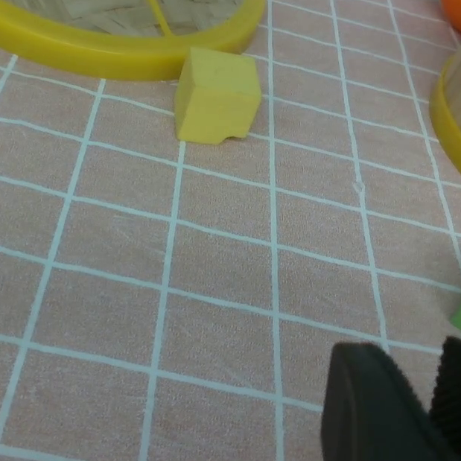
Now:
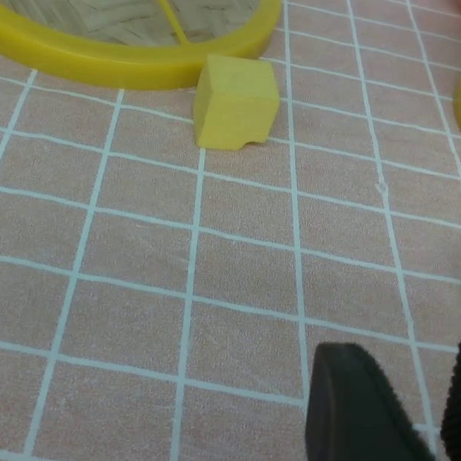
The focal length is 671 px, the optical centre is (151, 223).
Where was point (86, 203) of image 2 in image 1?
[64, 191]
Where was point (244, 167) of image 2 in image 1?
[223, 161]
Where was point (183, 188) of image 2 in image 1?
[162, 180]
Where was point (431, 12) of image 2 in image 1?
[412, 16]
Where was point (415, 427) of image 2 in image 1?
hidden
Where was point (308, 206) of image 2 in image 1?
[286, 203]
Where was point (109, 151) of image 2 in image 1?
[88, 140]
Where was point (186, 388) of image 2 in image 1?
[159, 379]
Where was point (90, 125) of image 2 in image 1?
[70, 113]
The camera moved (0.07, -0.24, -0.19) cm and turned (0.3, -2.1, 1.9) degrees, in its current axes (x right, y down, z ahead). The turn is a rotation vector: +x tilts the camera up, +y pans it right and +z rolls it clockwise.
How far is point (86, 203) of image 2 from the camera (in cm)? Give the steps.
In image 1: (64, 191)
Lens distortion: small
With the camera's turn undone = (64, 191) rotated by (-0.3, 2.1, -1.9) degrees = (88, 197)
Shift in y = 197 - 203 = -6 px, too small to triangulate
Estimated depth ~ 30.1 cm
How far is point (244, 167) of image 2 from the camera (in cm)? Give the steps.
In image 1: (223, 161)
Lens distortion: small
With the camera's turn undone = (223, 161) rotated by (-0.3, 2.1, -1.9) degrees = (246, 161)
Shift in y = 161 - 167 = -6 px, too small to triangulate
Estimated depth ~ 34.2 cm
